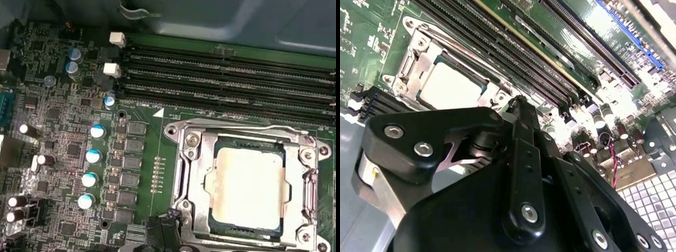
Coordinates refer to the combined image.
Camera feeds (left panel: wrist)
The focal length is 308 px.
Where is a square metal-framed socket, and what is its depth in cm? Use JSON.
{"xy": [247, 187], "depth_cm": 17.7}
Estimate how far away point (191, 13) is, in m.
0.19
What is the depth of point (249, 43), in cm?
20.4
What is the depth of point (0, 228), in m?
0.18
